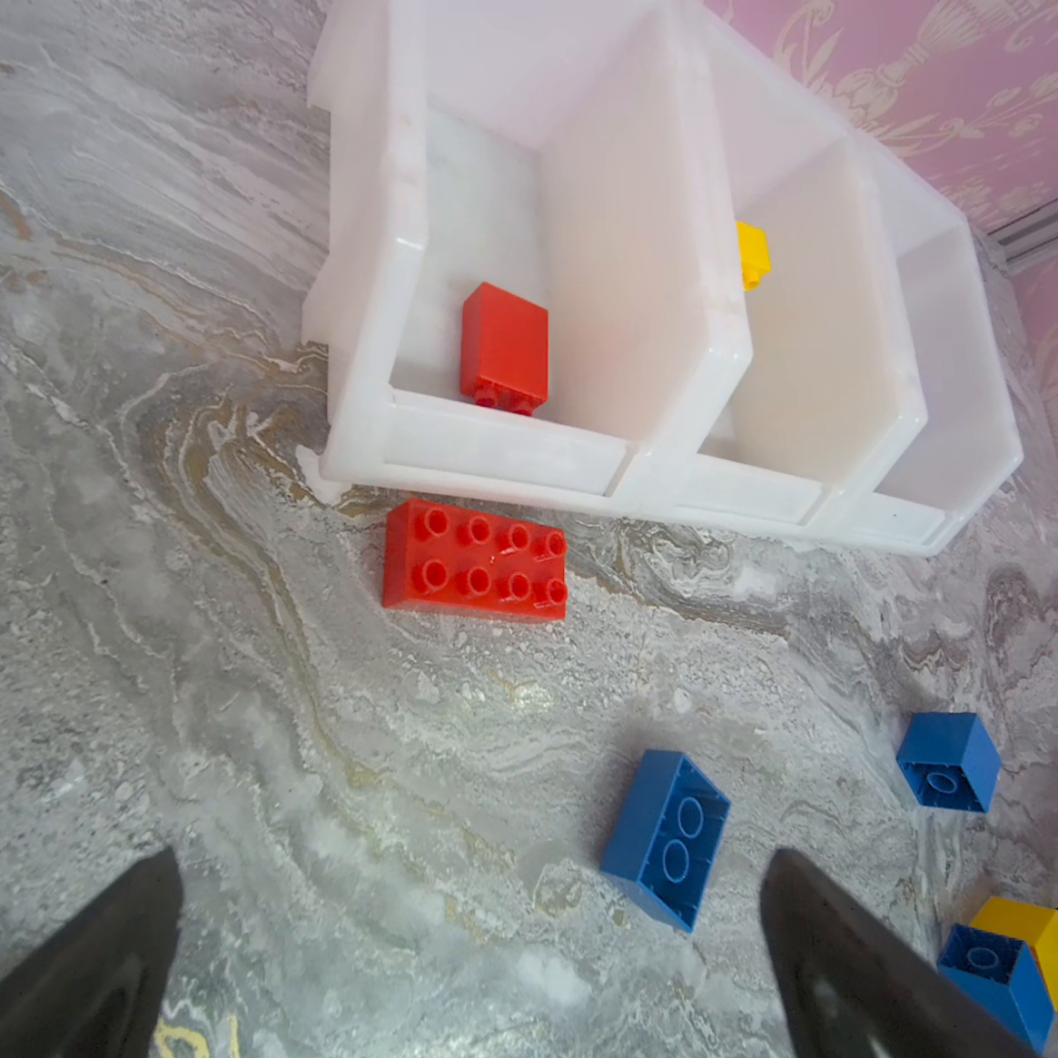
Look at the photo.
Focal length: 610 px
Comparing closeness to the camera, which of these claims is a mistake: the yellow brick at (x=1007, y=917) is nearer or the blue brick at (x=662, y=849) is nearer? Answer in JSON.
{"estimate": "the yellow brick is nearer"}
Which way should the yellow brick at (x=1007, y=917) slide to reach the farther side edge of the photo, left or right? Answer in JSON.
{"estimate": "left"}
If the photo were flipped vertically, which side would the yellow brick at (x=1007, y=917) be on, left or right? Answer in JSON.
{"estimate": "right"}
For which would a laser rangefinder at the camera measure a shorter light flight time: the blue brick at (x=662, y=849) or the yellow brick at (x=1007, y=917)? Answer in JSON.
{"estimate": "the blue brick"}
